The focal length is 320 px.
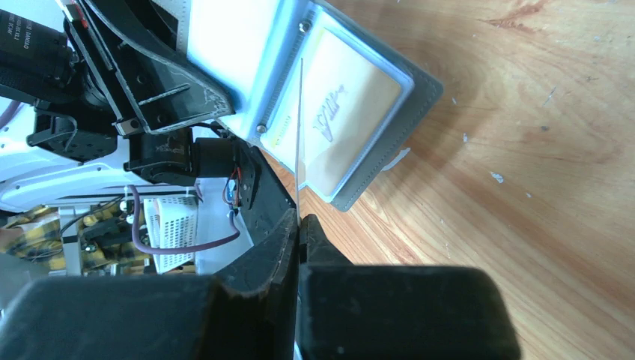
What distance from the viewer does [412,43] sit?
194 millimetres

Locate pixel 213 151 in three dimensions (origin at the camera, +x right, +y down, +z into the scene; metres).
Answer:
(-0.150, -0.039, 0.480)

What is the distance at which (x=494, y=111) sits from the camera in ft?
0.493

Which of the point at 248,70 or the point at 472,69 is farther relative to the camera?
the point at 248,70

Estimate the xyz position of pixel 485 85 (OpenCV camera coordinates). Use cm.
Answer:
(8.3, -4.4, 15.4)

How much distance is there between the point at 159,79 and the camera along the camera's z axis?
0.226 meters

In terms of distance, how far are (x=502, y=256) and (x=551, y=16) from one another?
0.104m

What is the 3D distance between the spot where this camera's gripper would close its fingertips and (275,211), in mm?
249

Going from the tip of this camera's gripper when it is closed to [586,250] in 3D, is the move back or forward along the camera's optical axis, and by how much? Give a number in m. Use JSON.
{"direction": "back", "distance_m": 0.029}

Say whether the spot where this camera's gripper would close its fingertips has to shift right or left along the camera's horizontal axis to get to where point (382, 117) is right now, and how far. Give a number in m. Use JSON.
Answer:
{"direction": "right", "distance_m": 0.038}

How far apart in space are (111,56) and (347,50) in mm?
167

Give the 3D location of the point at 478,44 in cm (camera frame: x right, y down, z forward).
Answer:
(8.1, -6.5, 15.6)

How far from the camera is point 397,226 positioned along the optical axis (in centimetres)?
21.0

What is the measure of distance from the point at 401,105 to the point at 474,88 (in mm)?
43

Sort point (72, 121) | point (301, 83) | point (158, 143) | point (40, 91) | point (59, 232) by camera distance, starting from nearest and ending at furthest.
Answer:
point (301, 83) < point (40, 91) < point (72, 121) < point (158, 143) < point (59, 232)

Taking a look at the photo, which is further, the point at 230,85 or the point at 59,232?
the point at 59,232

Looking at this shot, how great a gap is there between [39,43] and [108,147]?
121 millimetres

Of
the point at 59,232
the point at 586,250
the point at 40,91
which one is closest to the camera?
the point at 586,250

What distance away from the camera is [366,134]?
0.527 feet

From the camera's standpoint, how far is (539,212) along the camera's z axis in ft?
0.441

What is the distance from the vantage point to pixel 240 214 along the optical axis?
51.7 centimetres

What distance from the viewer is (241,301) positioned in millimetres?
43

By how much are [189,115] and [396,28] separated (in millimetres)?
153

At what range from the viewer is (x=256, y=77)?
0.183 m

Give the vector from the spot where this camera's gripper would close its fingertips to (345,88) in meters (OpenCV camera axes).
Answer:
(0.021, -0.063, 0.010)

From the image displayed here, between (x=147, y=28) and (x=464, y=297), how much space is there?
256 millimetres
